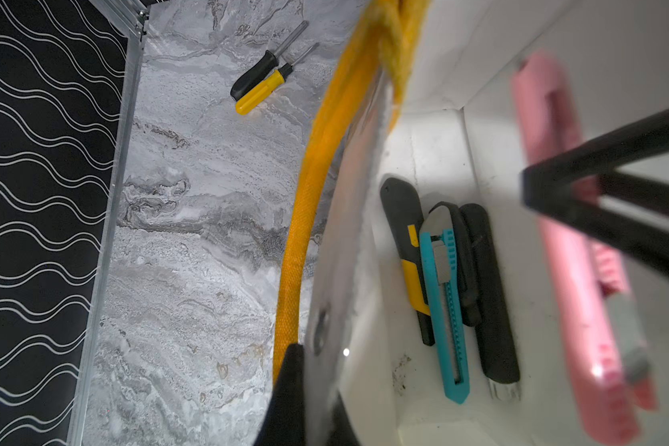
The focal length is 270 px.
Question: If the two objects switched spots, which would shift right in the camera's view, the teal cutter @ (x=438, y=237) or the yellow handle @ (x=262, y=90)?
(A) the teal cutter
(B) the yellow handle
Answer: (B)

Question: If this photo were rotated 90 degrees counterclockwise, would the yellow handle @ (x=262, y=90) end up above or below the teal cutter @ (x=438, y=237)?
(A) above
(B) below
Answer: (B)

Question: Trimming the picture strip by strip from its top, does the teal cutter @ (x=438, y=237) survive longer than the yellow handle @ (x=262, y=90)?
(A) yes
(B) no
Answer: (A)

